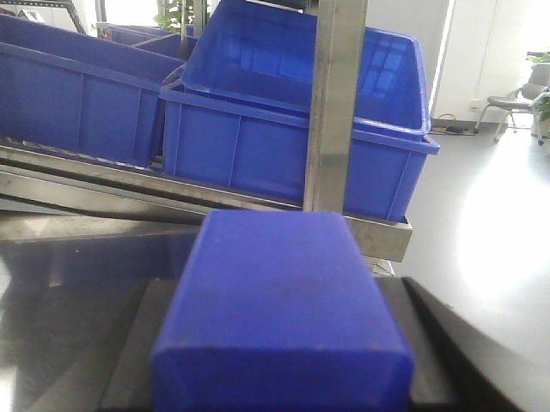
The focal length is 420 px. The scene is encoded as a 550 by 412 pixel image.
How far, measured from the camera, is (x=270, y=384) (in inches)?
2.72

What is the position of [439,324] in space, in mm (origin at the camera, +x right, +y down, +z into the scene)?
(34, 28, 88)

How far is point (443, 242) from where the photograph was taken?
7.365ft

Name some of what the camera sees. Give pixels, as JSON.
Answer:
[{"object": "chair", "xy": [516, 104]}]

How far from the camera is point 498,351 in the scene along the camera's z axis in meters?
0.078

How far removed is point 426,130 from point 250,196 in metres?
0.318

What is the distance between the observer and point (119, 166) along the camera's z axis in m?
0.767

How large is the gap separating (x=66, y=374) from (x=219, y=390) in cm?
3.0

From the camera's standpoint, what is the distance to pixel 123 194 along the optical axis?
28.55 inches

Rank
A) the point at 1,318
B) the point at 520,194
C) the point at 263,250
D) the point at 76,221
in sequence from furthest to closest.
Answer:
the point at 520,194
the point at 76,221
the point at 1,318
the point at 263,250

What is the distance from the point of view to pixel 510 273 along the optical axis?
6.505 ft

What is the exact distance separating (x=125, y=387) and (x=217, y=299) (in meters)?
0.021

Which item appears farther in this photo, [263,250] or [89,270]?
[89,270]

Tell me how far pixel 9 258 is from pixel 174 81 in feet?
1.361

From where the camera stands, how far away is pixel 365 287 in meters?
0.082

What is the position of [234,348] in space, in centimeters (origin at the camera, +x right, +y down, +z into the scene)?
(-0.6, 2.5, 6.8)

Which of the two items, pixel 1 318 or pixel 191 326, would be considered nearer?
pixel 191 326

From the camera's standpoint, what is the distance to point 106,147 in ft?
2.633
